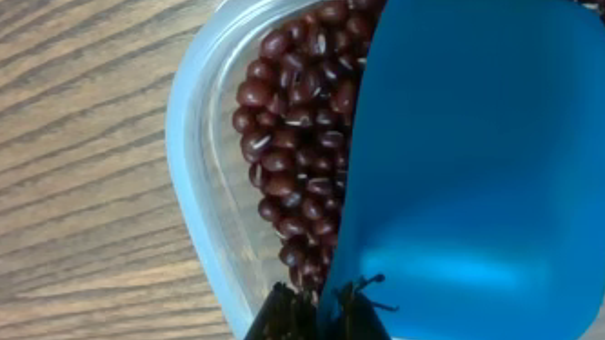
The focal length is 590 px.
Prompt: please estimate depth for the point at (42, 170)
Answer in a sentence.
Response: The z-distance from the camera to the point at (42, 170) is 22.7 centimetres.

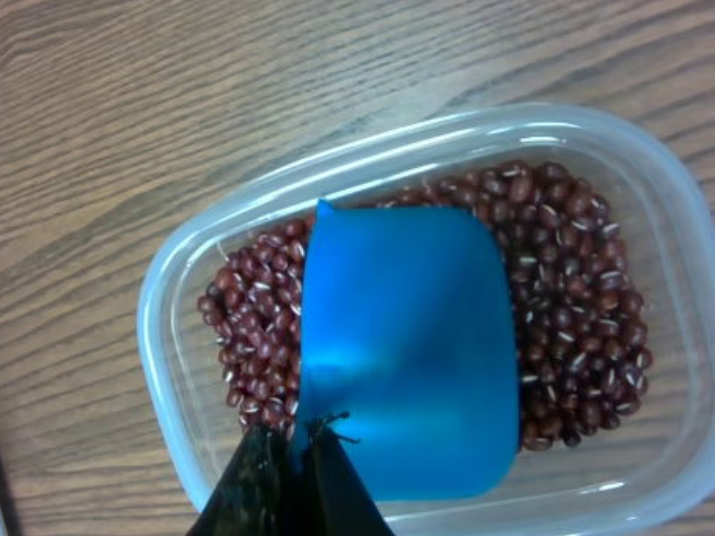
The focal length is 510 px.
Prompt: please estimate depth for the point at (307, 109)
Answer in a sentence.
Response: The z-distance from the camera to the point at (307, 109) is 20.9 centimetres.

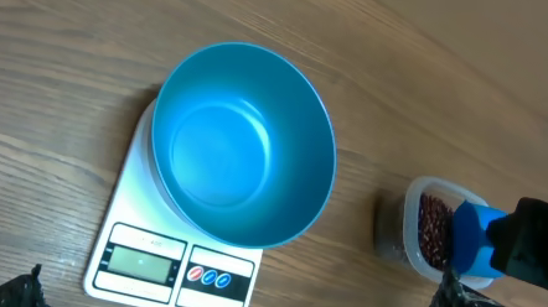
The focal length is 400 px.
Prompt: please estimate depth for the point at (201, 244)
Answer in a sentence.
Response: The z-distance from the camera to the point at (201, 244) is 36.2 centimetres.

